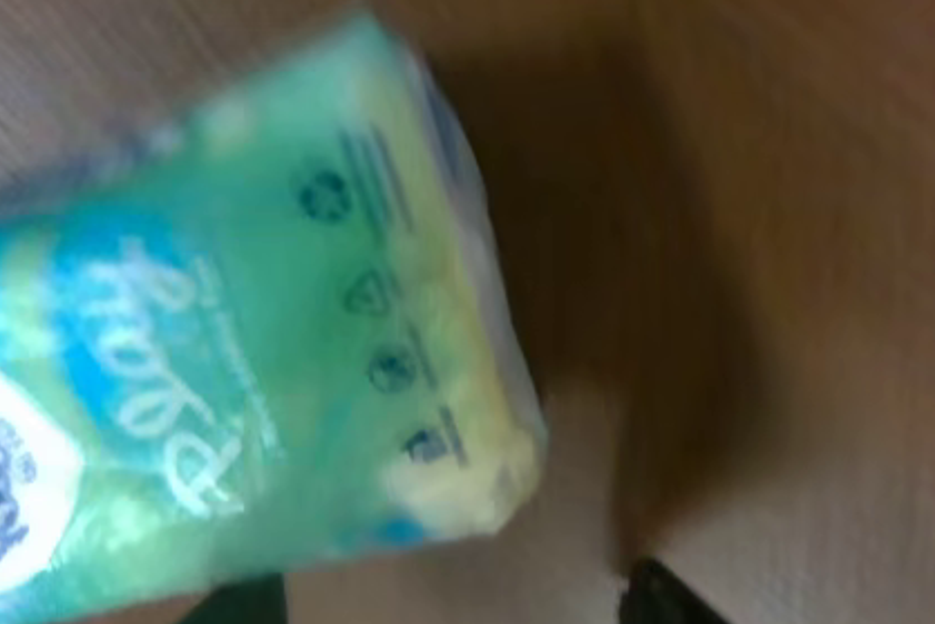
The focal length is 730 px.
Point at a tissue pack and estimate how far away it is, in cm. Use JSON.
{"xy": [191, 354], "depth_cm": 7.2}
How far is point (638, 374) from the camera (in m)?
0.096
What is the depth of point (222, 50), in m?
0.095
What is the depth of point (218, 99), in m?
0.096
